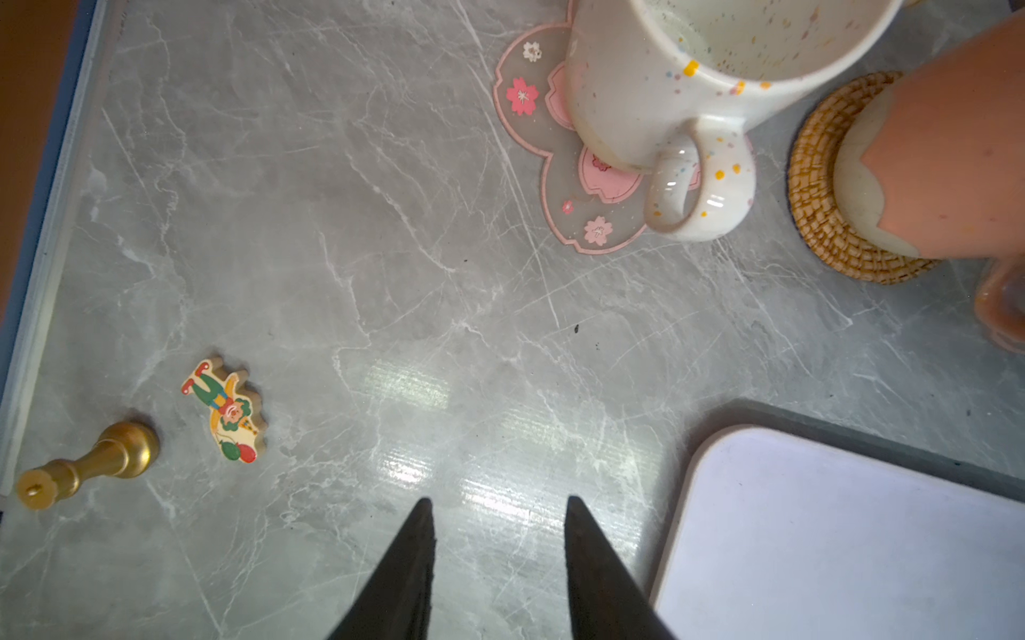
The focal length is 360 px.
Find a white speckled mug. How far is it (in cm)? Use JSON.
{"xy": [681, 70], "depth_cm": 10.5}
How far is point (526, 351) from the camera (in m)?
0.205
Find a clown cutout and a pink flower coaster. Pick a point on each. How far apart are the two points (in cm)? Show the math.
Clown cutout: at (236, 425), depth ~ 19.6 cm
Pink flower coaster: at (592, 196), depth ~ 19.9 cm
Difference across the image ~ 22.8 cm
Depth difference = 19.9 - 19.6 = 0.3 cm
Distance = sqrt(difference across the image**2 + depth difference**2) = sqrt(22.8**2 + 0.3**2) = 22.8 cm
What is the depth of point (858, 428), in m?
0.210
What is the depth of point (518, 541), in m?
0.210
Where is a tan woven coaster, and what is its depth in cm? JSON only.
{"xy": [838, 245], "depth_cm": 19.8}
